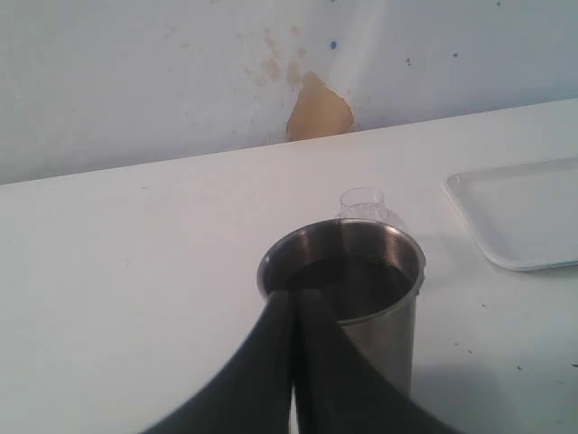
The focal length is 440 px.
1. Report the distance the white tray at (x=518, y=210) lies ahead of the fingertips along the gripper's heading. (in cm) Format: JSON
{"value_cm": 32.2}
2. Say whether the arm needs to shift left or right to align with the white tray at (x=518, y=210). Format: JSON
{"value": "right"}
